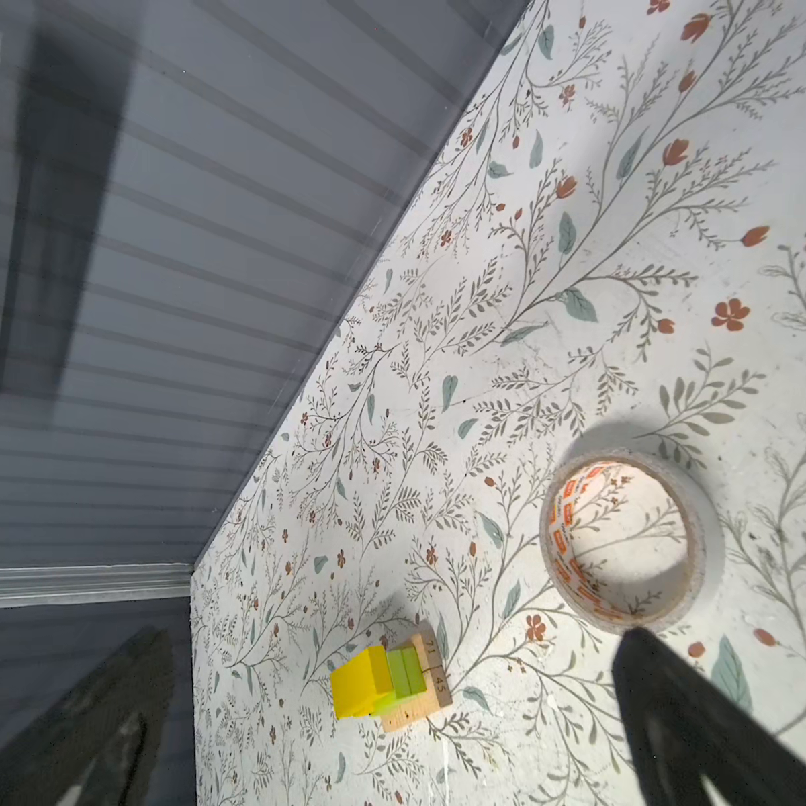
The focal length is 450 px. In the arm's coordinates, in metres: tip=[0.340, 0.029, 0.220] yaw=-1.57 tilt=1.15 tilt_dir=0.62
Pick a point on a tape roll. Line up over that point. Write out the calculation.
Tape roll: at (635, 563)
Going straight down, the gripper lands at: (738, 607)
Gap right in the picture ≈ -0.045 m
Gap up in the picture ≈ 0.020 m
Picture right, in the arm's axes = (cos(yaw), sin(yaw)) = (cos(-1.57), sin(-1.57)) = (0.001, -1.000)
Picture up, in the arm's axes = (-sin(yaw), cos(yaw)) = (1.000, 0.001)
Move = gap right · picture right + gap up · picture up = -0.045 · (0.001, -1.000) + 0.020 · (1.000, 0.001) = (0.020, 0.045) m
New position = tip + move = (0.340, 0.029) + (0.020, 0.045) = (0.360, 0.074) m
Distance to move = √(0.020² + 0.045²) = 0.049 m
Lined up before the move (within 0.02 m)? 0.049 ≥ 0.02, so no
